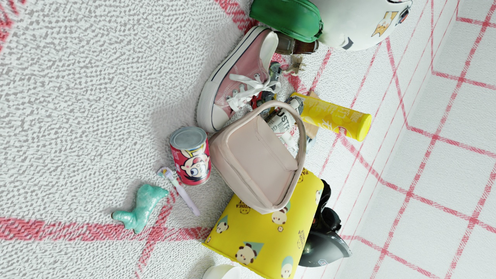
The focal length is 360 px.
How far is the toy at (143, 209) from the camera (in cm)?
61.4
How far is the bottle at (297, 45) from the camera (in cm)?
80.2
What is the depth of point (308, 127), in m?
1.044
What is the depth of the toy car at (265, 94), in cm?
78.2
